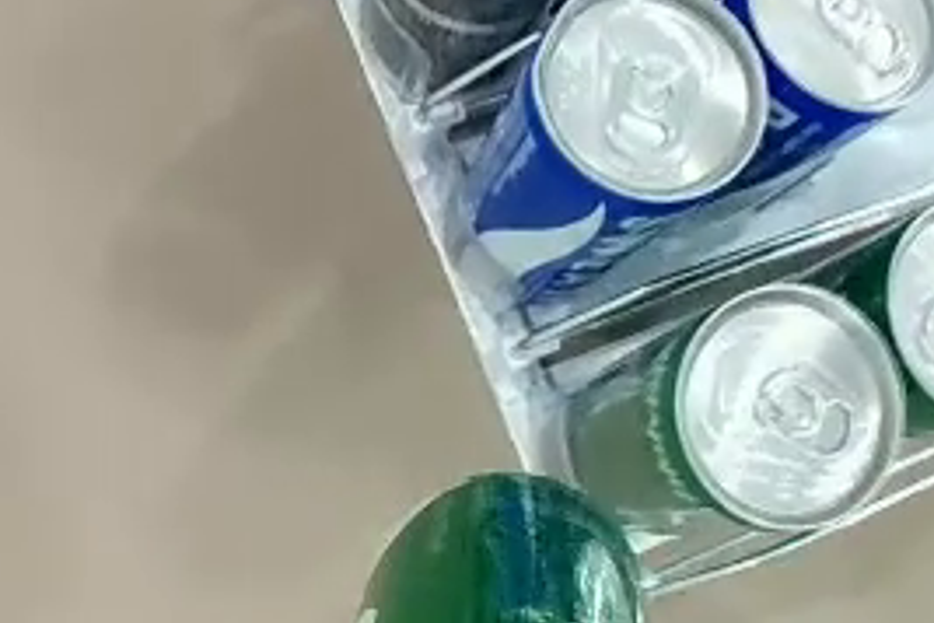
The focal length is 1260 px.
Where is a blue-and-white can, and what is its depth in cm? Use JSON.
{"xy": [627, 127], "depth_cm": 25.8}
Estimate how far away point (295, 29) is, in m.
0.390
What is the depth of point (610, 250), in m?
0.306
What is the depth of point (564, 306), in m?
0.390
